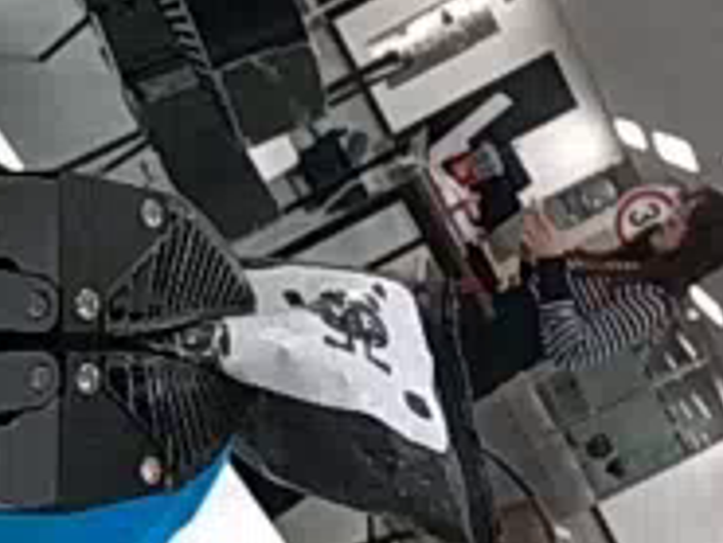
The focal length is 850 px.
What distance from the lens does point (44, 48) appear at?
119.24 inches

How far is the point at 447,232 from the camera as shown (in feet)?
5.989

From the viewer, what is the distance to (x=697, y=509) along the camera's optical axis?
22.187 feet

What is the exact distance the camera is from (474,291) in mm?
1863

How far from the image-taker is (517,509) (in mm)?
2517

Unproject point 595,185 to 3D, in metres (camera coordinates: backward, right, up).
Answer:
(-6.608, 1.867, 0.690)

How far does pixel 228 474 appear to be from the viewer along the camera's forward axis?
0.795 meters

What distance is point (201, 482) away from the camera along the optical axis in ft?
1.909

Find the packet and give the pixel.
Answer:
(357, 373)

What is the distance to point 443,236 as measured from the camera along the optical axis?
1830 millimetres
